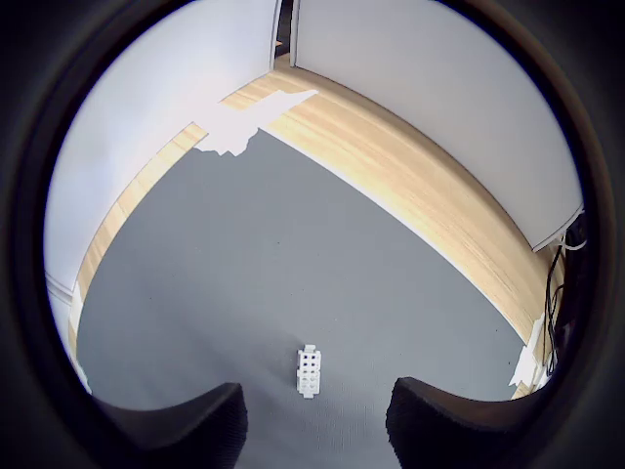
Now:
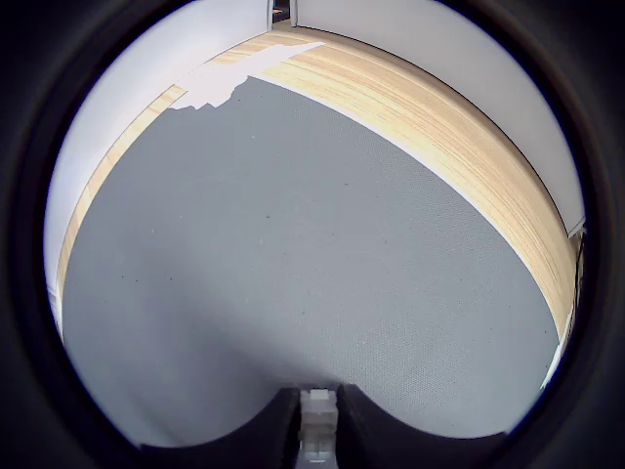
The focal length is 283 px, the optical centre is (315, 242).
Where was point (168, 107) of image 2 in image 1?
[193, 147]
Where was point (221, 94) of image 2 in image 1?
[237, 143]
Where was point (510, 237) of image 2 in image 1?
[451, 257]
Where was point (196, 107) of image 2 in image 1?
[219, 153]
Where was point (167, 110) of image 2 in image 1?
[192, 150]
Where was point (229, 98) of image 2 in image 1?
[244, 149]
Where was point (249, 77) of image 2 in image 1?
[259, 130]
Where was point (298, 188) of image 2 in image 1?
[298, 226]
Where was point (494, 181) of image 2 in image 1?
[442, 215]
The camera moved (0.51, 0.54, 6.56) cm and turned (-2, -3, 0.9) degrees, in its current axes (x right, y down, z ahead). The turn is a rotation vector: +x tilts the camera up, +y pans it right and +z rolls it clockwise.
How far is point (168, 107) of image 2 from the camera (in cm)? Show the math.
Match in image 1: (193, 147)
Lens distortion: too large to triangulate
Depth ≈ 12.9 cm
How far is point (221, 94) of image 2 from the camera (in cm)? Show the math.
Match in image 1: (237, 143)
Lens distortion: too large to triangulate
Depth ≈ 12.9 cm
